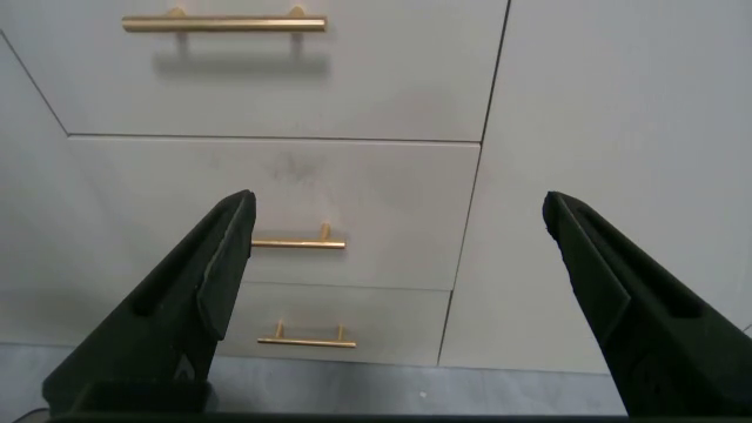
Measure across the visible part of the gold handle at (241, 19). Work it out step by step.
True span ≈ 16.4 cm
Endpoints: (122, 19), (326, 19)
Span in the image = 326 - 122 = 204 px
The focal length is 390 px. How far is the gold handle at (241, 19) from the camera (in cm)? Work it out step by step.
Depth = focal length × true span / span in the image = 390 × 16.4 / 204 = 31.4 cm
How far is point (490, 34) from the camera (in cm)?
32.4
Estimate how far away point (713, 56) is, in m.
0.332
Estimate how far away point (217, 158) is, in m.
0.421
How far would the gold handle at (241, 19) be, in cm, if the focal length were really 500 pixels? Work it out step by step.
Depth = focal length × true span / span in the image = 500 × 16.4 / 204 = 40.2 cm
